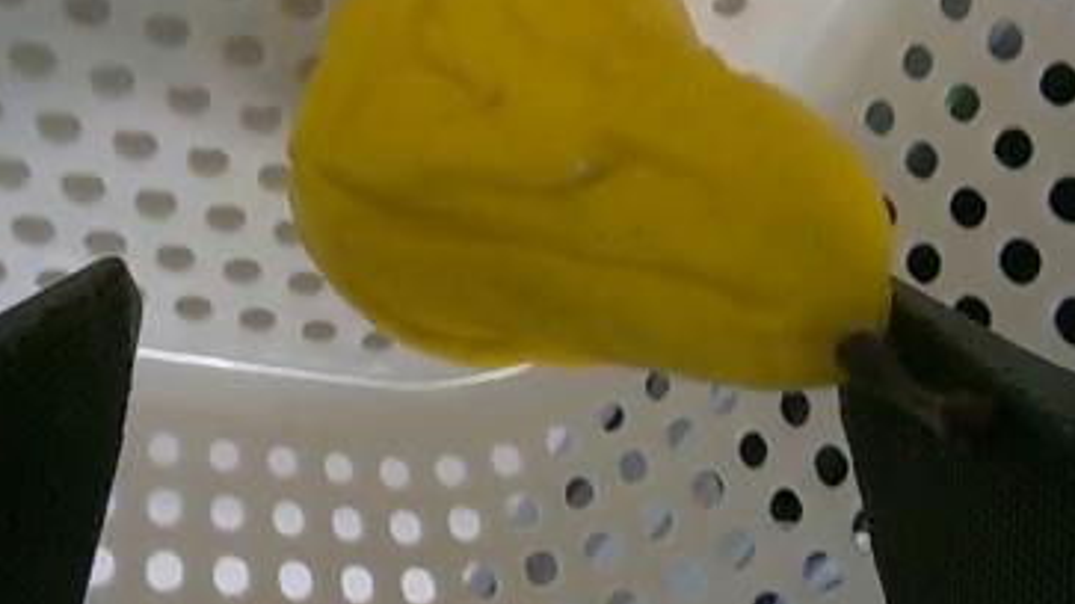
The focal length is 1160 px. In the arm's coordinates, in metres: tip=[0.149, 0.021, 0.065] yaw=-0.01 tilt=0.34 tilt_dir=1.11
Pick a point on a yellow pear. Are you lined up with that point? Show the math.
Yellow pear: at (561, 196)
Going straight down, the gripper lands at: (473, 354)
Offset right in the image: about 0.010 m
Offset up in the image: about 0.026 m
Image right, in the arm's axes = (cos(yaw), sin(yaw)) = (cos(-0.01), sin(-0.01)) = (1.000, -0.010)
Image up, in the arm's axes = (-sin(yaw), cos(yaw)) = (0.010, 1.000)
Move = offset right * image right + offset up * image up = 0.010 * (1.000, -0.010) + 0.026 * (0.010, 1.000) = (0.010, 0.026) m
Goal = tip + move = (0.149, 0.021) + (0.010, 0.026) = (0.159, 0.047) m
Distance to move = sqrt(0.010^2 + 0.026^2) = 0.028 m
Lined up (within 0.02 m)? 0.028 >= 0.02, so no
